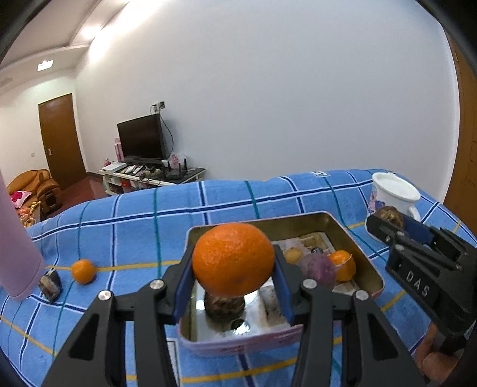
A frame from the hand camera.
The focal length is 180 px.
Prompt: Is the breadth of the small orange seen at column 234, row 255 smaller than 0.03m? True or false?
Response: False

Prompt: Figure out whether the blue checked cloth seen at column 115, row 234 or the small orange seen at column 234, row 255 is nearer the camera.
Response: The small orange

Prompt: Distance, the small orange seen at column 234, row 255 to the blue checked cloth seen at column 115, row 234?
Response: 25.1cm

